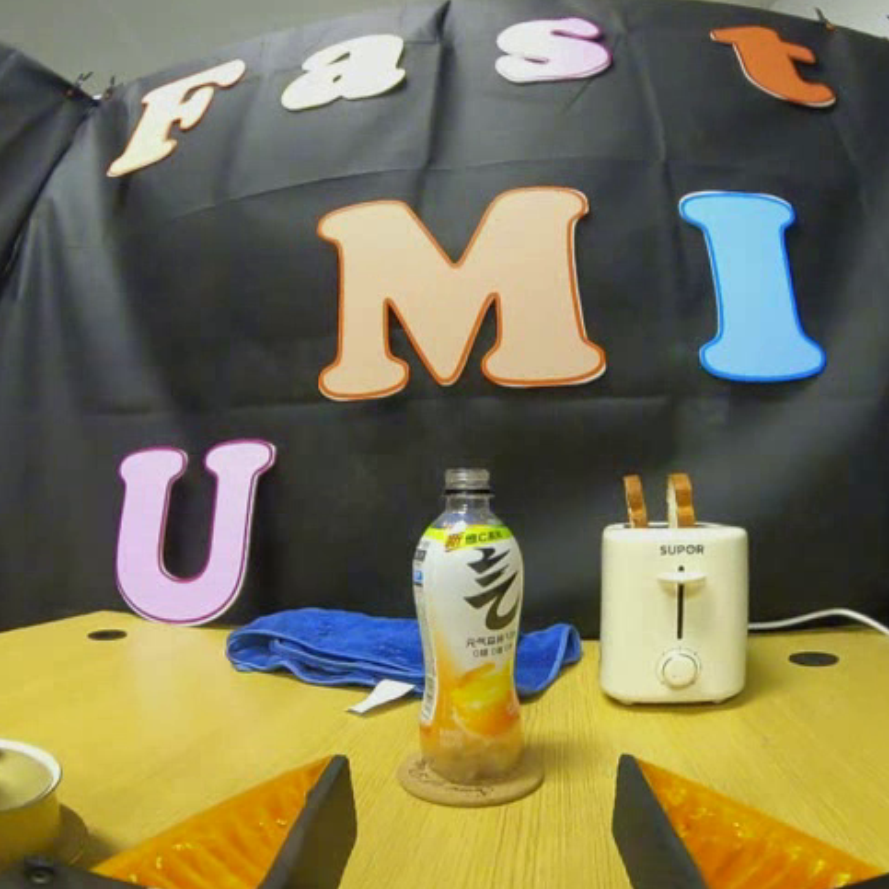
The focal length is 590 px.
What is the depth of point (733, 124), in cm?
64.4
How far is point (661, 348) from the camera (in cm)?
69.3
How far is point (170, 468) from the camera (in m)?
0.792
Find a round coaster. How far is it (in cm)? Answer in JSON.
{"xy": [459, 796], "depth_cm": 32.3}
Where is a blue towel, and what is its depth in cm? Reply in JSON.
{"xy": [335, 648], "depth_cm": 59.1}
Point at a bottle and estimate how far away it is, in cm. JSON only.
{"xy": [466, 556], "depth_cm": 32.1}
